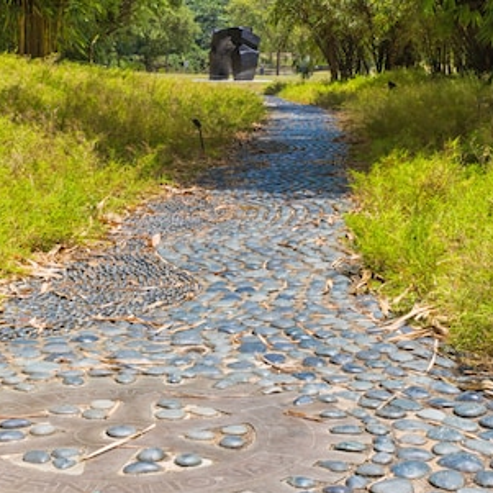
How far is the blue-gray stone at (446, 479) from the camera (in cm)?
343.0
